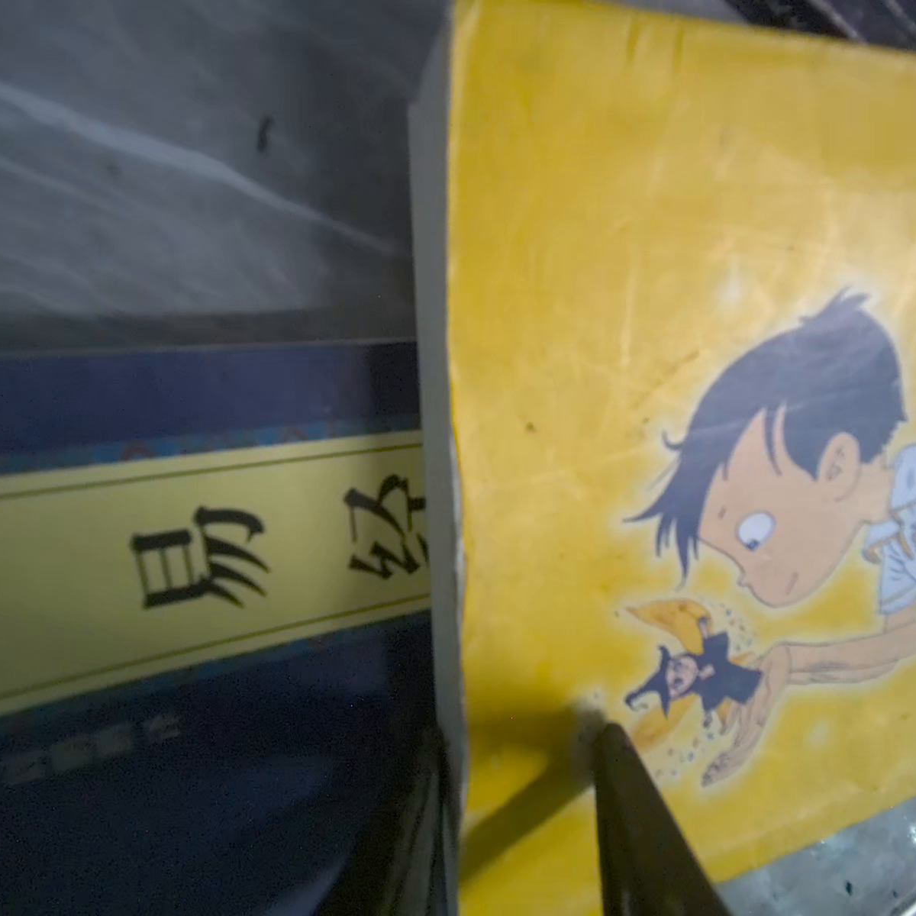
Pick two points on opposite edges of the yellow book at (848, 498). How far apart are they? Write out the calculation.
Actual span ≈ 15.6 cm
Edge pixels: (848, 45), (848, 824)
Apparent span = 824 - 45 = 779 px
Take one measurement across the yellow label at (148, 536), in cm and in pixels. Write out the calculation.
Actual span ≈ 3.0 cm
Edge pixels: (140, 461), (164, 671)
Apparent span = √((164 - 140)² + (671 - 461)²) = 211 px
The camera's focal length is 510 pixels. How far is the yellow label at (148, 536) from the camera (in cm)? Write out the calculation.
Distance = focal length · actual span / apparent span = 510 · 3.0 / 211 = 7.3 cm
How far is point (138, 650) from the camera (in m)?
0.075
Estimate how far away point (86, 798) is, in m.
0.077
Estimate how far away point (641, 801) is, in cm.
7.3
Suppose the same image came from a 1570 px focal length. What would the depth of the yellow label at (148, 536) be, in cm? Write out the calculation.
Distance = focal length · actual span / apparent span = 1570 · 3.0 / 211 = 22.3 cm
